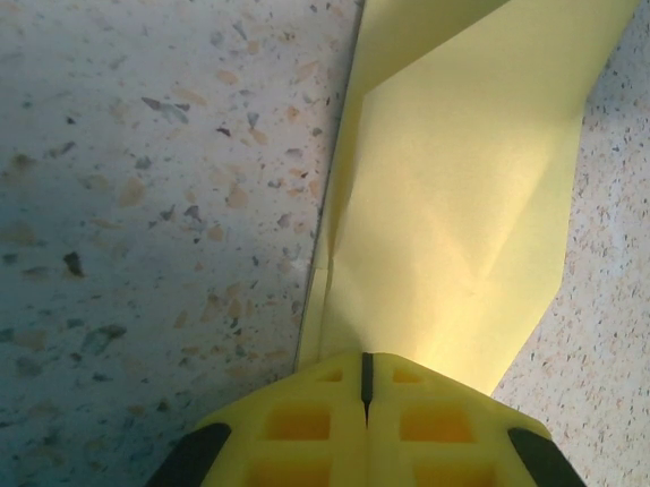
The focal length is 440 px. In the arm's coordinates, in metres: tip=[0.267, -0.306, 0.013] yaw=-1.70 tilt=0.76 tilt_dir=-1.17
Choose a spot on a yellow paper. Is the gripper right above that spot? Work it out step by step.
Yellow paper: at (487, 40)
Spot straight below the gripper: (357, 370)
Error right in the picture: about 0.038 m
Error up in the picture: about 0.075 m
Picture right, in the arm's axes = (cos(yaw), sin(yaw)) = (cos(-1.70), sin(-1.70)) = (-0.129, -0.992)
Picture up, in the arm's axes = (-sin(yaw), cos(yaw)) = (0.992, -0.129)
Move = error right * picture right + error up * picture up = 0.038 * (-0.129, -0.992) + 0.075 * (0.992, -0.129) = (0.069, -0.047) m
Target = tip + move = (0.267, -0.306) + (0.069, -0.047) = (0.336, -0.353) m
Distance to move = sqrt(0.069^2 + (-0.047)^2) = 0.083 m
Lined up (within 0.02 m)? 0.083 >= 0.02, so no
